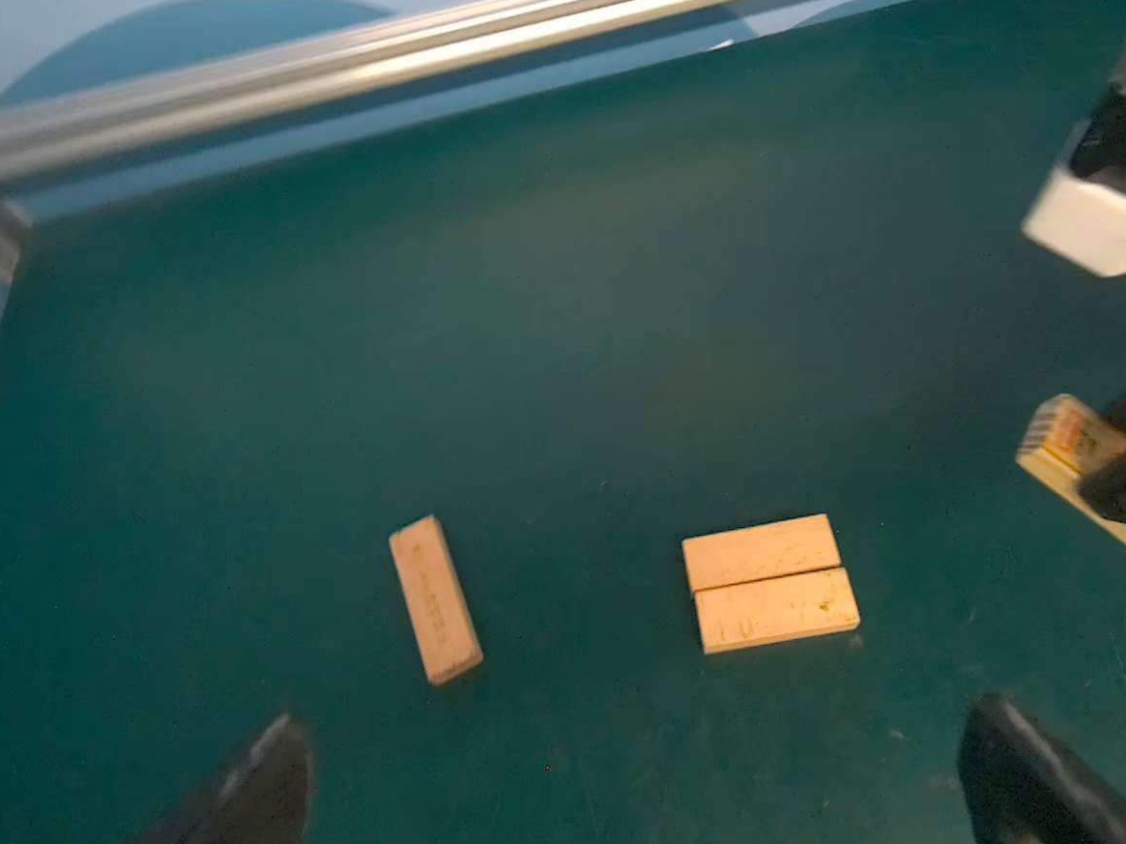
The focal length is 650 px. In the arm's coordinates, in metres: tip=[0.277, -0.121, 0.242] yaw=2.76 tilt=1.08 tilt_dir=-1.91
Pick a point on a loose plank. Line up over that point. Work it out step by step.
Loose plank: at (434, 600)
Going straight down, the gripper lands at: (659, 813)
Offset right in the picture ≈ -0.109 m
Offset up in the picture ≈ 0.083 m
Picture right, in the arm's axes = (cos(yaw), sin(yaw)) = (cos(2.76), sin(2.76)) = (-0.928, 0.372)
Picture up, in the arm's axes = (-sin(yaw), cos(yaw)) = (-0.372, -0.928)
Move = offset right · picture right + offset up · picture up = -0.109 · (-0.928, 0.372) + 0.083 · (-0.372, -0.928) = (0.070, -0.118) m
Target = tip + move = (0.277, -0.121) + (0.070, -0.118) = (0.347, -0.239) m
Length of the move = √(0.070² + (-0.118)²) = 0.137 m
Lined up before the move (within 0.02 m)? 0.137 ≥ 0.02, so no
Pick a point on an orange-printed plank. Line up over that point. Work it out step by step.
Orange-printed plank: at (1062, 438)
Going straight down, the gripper lands at: (659, 813)
Offset right in the picture ≈ 0.149 m
Offset up in the picture ≈ 0.098 m
Picture right, in the arm's axes = (cos(yaw), sin(yaw)) = (cos(2.76), sin(2.76)) = (-0.928, 0.372)
Picture up, in the arm's axes = (-sin(yaw), cos(yaw)) = (-0.372, -0.928)
Move = offset right · picture right + offset up · picture up = 0.149 · (-0.928, 0.372) + 0.098 · (-0.372, -0.928) = (-0.175, -0.036) m
Target = tip + move = (0.277, -0.121) + (-0.175, -0.036) = (0.102, -0.157) m
Length of the move = √((-0.175)² + (-0.036)²) = 0.179 m
Lined up before the move (within 0.02 m)? 0.179 ≥ 0.02, so no
